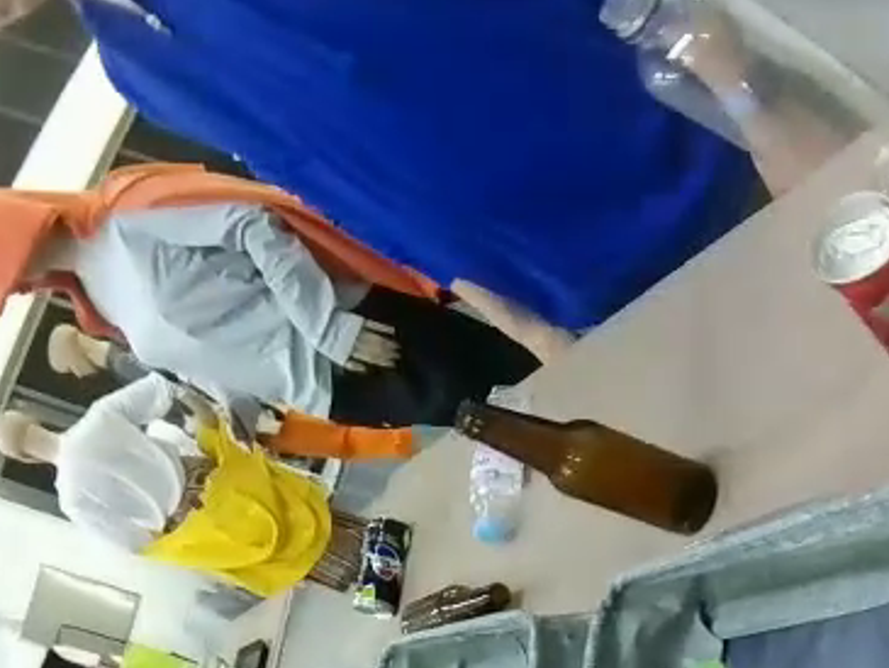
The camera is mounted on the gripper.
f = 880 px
A gripper closing on the brown bottle @ (597, 466) needs an opening of about 52 millimetres.
From the viewpoint of this photo, the brown bottle @ (597, 466) is 571 millimetres away.
